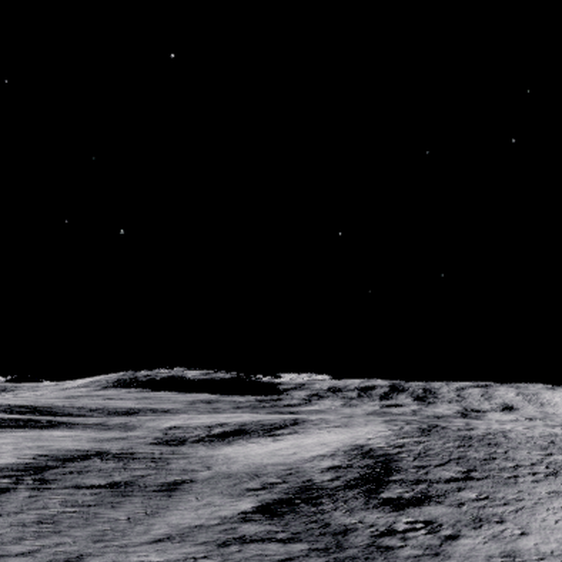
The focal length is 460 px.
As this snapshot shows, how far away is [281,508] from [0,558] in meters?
10.6

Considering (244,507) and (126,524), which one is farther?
(244,507)

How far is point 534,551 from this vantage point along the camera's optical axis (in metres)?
14.5

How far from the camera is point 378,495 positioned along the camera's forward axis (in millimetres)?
21047

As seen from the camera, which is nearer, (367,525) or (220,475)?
(367,525)

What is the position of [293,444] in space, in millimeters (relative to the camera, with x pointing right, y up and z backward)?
(1065, -13874, -36104)

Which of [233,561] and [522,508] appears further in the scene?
[522,508]

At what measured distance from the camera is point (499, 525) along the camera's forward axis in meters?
17.1

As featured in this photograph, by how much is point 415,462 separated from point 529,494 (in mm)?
7481

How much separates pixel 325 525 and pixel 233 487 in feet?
21.8

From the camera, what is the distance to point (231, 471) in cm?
2505

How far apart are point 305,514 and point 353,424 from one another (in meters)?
31.9

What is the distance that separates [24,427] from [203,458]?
21.6m

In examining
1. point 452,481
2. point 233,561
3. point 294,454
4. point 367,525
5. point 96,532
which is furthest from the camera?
point 294,454

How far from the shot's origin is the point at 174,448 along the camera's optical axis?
34.7 m

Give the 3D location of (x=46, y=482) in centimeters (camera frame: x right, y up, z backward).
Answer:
(-1067, -944, -2036)

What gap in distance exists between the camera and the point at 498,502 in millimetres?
20391

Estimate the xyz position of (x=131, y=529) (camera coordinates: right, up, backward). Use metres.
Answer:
(-5.13, -8.75, -14.98)

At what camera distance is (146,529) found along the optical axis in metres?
15.1

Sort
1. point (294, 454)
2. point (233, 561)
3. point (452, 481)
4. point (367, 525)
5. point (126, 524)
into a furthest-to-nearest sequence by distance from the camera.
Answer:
point (294, 454) → point (452, 481) → point (367, 525) → point (126, 524) → point (233, 561)

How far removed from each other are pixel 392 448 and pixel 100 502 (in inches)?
865

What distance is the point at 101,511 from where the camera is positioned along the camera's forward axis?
1674 centimetres

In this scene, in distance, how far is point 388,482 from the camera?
2325cm
